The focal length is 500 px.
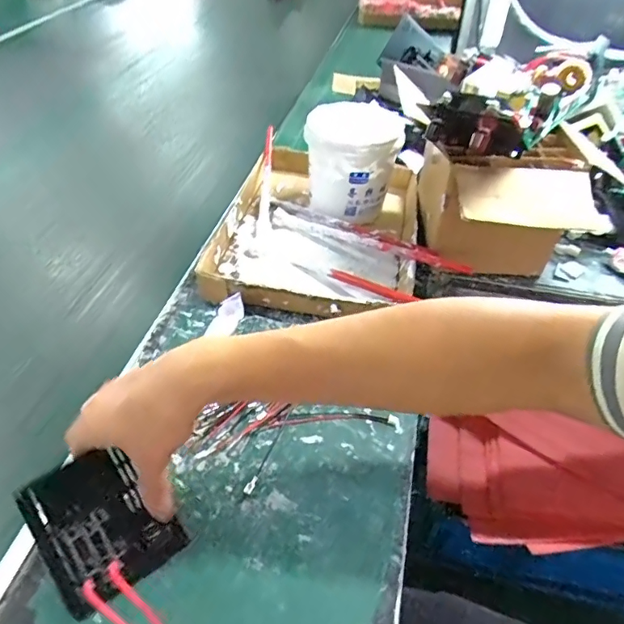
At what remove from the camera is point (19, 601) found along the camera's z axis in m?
0.35

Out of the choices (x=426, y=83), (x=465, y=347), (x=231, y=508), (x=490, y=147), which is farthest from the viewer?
(x=426, y=83)

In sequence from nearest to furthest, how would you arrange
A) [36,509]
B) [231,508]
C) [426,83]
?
[36,509], [231,508], [426,83]

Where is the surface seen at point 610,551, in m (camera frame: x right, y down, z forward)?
(0.464, 0.373, 0.777)

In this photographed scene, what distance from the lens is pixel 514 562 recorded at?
2.603 ft

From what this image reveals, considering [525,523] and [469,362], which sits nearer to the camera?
[469,362]

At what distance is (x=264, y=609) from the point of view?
352 mm

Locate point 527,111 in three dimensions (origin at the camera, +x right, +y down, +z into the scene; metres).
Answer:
(0.274, -0.255, 0.634)

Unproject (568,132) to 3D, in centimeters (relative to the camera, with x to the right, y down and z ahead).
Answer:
(31.2, -21.8, 60.7)

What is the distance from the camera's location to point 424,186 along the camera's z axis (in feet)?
2.29

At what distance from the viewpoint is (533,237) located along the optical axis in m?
0.49

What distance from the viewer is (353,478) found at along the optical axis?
41.9 cm

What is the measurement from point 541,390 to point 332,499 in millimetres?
189

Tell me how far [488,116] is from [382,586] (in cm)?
40.3

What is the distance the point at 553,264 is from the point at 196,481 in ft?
1.61

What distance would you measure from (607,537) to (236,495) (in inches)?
26.49

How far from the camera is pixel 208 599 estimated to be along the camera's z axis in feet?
1.16

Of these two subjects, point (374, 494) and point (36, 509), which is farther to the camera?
point (374, 494)

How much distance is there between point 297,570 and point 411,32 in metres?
0.96

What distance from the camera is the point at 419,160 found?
790mm

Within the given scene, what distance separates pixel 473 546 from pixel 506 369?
2.036 ft

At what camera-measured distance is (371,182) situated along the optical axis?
64.9cm
